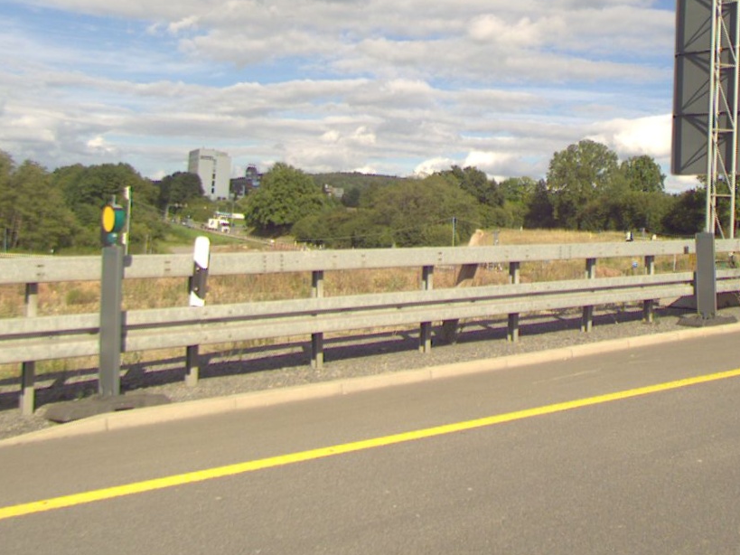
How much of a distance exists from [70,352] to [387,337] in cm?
418

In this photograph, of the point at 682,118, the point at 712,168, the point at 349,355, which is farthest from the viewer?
the point at 682,118

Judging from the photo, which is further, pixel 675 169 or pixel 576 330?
pixel 675 169

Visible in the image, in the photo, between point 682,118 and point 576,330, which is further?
point 682,118

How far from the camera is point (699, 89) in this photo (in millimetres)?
14361

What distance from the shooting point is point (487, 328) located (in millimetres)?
10933

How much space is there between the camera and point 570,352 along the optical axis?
9.46 metres

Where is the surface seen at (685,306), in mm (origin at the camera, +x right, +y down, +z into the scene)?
(4752, 424, 13206)

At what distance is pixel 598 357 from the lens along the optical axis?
9286 mm

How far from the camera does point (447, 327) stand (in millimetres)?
9883

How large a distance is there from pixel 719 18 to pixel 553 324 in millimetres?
5902

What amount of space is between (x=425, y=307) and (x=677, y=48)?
8.22 metres

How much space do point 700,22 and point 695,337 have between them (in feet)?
20.1

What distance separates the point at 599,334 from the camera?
1054 cm

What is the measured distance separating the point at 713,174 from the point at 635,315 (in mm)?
3075

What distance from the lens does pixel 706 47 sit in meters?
14.2

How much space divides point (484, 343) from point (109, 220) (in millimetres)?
4506

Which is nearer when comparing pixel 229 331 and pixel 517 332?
pixel 229 331

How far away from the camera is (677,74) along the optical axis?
47.8ft

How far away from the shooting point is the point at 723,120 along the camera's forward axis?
1401 cm

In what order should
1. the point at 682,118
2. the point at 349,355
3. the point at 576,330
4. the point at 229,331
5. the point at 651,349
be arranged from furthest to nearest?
the point at 682,118 → the point at 576,330 → the point at 651,349 → the point at 349,355 → the point at 229,331

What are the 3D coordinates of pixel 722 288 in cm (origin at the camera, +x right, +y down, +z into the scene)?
(495, 16, 1227)

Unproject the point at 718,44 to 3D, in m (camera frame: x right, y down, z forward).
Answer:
(5.61, -3.59, 13.81)
